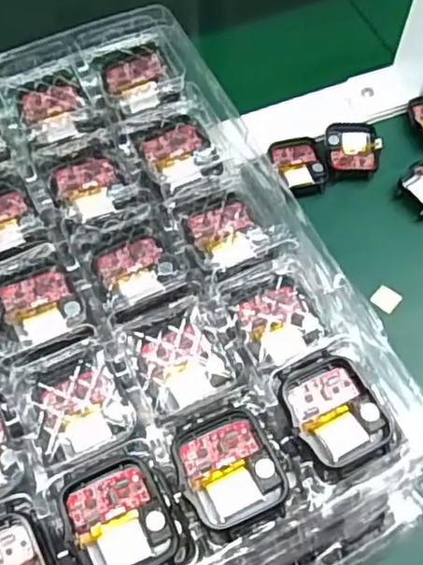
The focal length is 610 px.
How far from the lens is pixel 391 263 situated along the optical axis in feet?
1.372

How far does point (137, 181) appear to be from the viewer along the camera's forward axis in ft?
1.082

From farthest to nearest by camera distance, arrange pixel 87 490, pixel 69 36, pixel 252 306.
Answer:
pixel 69 36 → pixel 252 306 → pixel 87 490

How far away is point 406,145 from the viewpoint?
45.4 centimetres

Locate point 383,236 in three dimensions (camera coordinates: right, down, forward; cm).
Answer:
(11.8, -3.1, 42.8)

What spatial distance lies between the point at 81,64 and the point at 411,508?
29.1cm

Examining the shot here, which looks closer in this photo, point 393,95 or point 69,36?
point 69,36

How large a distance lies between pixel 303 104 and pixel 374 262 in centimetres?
13.7

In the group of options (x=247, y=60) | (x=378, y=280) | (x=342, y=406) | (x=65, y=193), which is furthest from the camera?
(x=247, y=60)

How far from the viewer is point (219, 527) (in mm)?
223

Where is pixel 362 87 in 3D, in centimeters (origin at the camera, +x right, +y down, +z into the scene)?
(11.5, -14.5, 48.7)

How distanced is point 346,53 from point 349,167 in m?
0.310

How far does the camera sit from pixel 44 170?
320 mm

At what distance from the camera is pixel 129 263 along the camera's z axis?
0.307 metres

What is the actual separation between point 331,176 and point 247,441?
0.839ft

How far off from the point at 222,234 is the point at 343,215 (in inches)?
6.01

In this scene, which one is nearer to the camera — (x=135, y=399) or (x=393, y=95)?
(x=135, y=399)

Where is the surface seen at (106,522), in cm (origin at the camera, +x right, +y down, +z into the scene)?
(-4.0, 9.2, 22.6)

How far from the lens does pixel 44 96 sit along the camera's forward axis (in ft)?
1.144

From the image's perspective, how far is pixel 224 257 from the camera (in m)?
0.306

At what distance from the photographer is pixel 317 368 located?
0.260 meters

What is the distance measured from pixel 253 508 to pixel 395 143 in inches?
12.37

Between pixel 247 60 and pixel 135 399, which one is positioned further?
pixel 247 60
